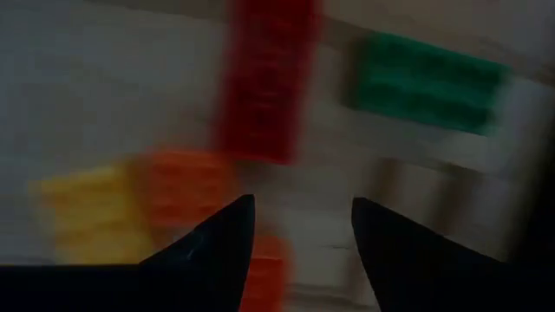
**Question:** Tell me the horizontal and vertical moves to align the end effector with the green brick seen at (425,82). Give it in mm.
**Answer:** 51 millimeters right, then 44 millimeters up

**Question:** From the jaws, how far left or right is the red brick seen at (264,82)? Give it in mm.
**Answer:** 16 millimeters left

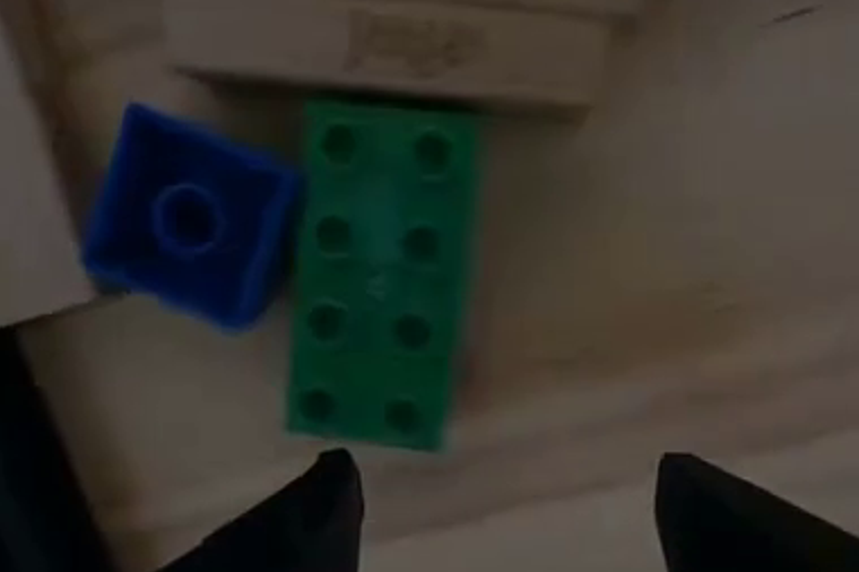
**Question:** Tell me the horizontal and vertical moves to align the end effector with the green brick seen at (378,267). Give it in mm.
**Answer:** 24 millimeters left, then 26 millimeters up

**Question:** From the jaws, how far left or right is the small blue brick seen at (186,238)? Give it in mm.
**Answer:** 60 millimeters left

